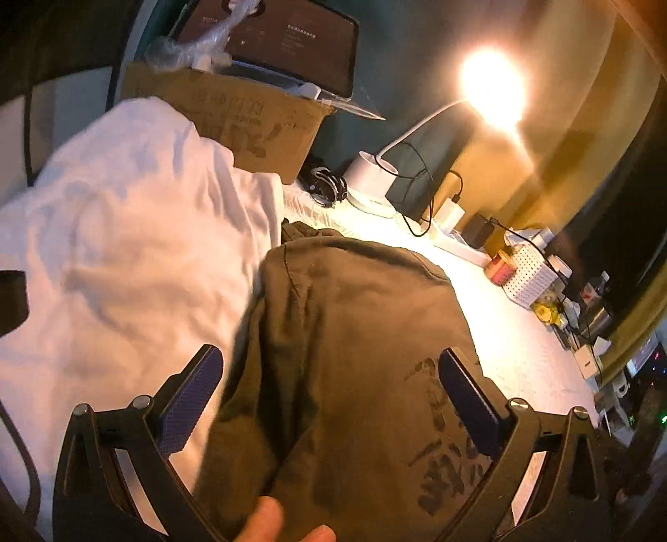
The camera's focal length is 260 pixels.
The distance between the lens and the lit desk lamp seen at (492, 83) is 20 centimetres.
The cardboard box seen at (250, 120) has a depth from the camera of 25 centimetres.
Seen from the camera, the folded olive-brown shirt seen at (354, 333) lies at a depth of 18 centimetres.
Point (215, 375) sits 10 centimetres from the camera.
